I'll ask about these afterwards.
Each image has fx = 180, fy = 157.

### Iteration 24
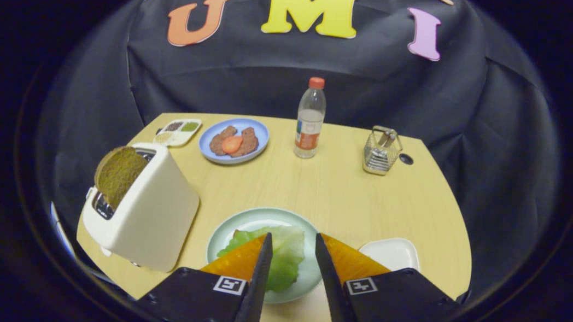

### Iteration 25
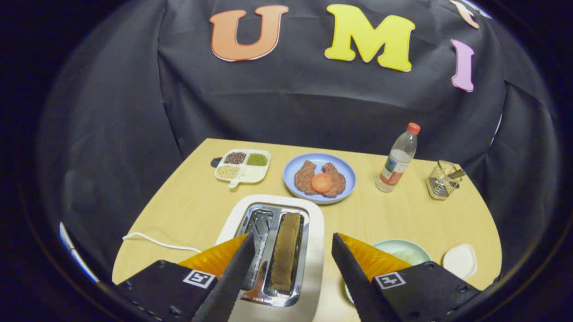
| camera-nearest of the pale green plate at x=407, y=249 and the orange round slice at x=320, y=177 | pale green plate |
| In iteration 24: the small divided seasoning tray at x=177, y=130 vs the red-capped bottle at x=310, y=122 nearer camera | red-capped bottle |
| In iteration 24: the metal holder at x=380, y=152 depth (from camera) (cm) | 39 |
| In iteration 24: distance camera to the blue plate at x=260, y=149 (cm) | 45 |
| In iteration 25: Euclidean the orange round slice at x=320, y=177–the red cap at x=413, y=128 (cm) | 28 |
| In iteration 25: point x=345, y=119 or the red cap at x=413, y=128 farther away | point x=345, y=119 |
